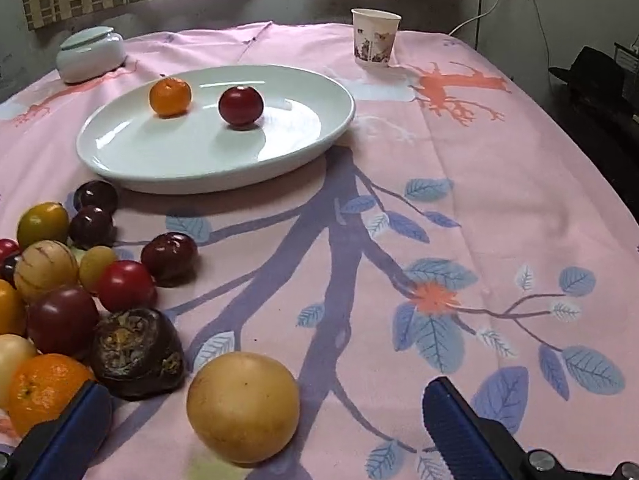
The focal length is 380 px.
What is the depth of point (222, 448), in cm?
12.8
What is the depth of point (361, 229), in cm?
23.2
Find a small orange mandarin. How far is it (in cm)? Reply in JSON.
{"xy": [170, 98], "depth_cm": 34.6}
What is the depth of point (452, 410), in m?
0.088
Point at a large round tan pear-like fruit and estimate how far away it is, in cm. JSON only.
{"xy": [244, 398], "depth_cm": 13.0}
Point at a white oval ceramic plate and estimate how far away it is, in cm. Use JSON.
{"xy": [193, 153], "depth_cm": 30.7}
